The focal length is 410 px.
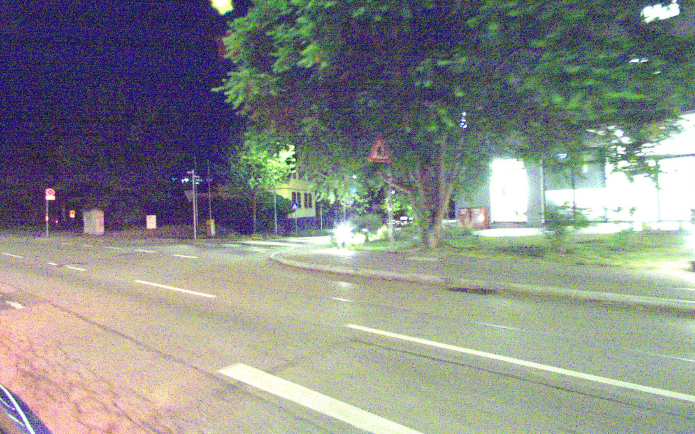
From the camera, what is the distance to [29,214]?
140ft

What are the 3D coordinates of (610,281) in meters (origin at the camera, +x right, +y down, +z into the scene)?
(4.47, 1.05, 7.03)

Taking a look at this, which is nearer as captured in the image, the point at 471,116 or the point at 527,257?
the point at 471,116

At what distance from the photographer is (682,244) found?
1145cm

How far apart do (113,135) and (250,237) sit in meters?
11.5

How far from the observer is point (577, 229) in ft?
31.8

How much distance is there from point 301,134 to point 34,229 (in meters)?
39.5

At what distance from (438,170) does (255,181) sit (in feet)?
67.3

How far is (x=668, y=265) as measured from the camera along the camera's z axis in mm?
8288

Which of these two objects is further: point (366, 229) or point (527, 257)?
point (366, 229)

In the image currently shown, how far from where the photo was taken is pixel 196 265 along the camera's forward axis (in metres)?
12.1

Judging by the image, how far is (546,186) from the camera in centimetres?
2097

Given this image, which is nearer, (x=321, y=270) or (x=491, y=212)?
(x=321, y=270)

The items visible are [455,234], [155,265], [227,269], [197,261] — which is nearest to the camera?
[227,269]

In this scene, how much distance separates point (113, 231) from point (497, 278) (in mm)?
28287

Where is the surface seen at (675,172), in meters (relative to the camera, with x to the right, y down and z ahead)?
(7.35, -0.96, 9.23)

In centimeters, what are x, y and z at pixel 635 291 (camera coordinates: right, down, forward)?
(439, 111, 631)

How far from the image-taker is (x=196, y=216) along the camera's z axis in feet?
137

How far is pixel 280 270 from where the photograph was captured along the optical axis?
34.7 ft

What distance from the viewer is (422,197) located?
14.3 metres

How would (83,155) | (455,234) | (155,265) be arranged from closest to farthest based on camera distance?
(155,265), (455,234), (83,155)

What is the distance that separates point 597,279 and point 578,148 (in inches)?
223

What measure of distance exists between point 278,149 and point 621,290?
31.4 feet
